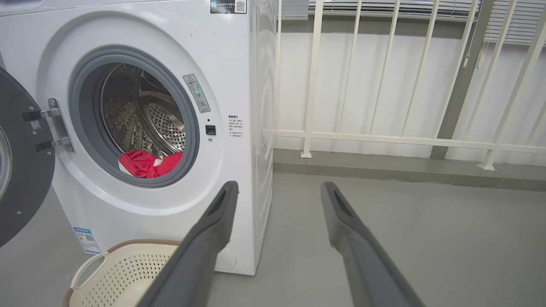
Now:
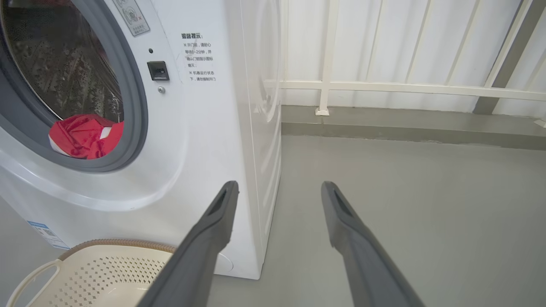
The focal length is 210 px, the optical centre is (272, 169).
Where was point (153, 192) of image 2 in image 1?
[188, 201]
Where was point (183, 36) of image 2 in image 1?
[229, 116]
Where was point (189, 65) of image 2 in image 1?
[230, 129]
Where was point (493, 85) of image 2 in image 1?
[438, 137]
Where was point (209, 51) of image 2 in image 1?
[241, 123]
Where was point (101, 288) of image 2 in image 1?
[129, 282]
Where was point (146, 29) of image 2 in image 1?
[208, 110]
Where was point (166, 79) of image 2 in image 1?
[214, 134]
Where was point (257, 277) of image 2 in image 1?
[253, 274]
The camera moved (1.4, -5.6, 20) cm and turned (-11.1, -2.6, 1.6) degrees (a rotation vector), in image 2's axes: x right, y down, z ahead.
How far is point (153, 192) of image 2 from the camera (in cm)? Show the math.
Match in image 1: (188, 201)
Lens distortion: small
Corrected for the turn = (188, 201) rotated by (11.1, 2.6, -1.6) degrees = (200, 162)
Parallax in x = 200 − 153 = 47 px
Pixels from centre = 200 − 272 = -72 px
Depth = (focal length × move right − pixels from centre × move ahead) / parallax = (210 × 1.4 − (-72) × 20) / 47 = (294 − (-1440)) / 47 = 1734 / 47 = 36.9 cm
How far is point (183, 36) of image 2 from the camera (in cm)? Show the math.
Match in image 1: (229, 116)
Lens distortion: small
Corrected for the turn = (229, 116) rotated by (11.1, 2.6, -1.6) degrees = (234, 72)
Parallax in x = 234 − 183 = 51 px
Pixels from centre = 234 − 272 = -38 px
Depth = (focal length × move right − pixels from centre × move ahead) / parallax = (210 × 1.4 − (-38) × 20) / 51 = (294 − (-760)) / 51 = 1054 / 51 = 20.7 cm
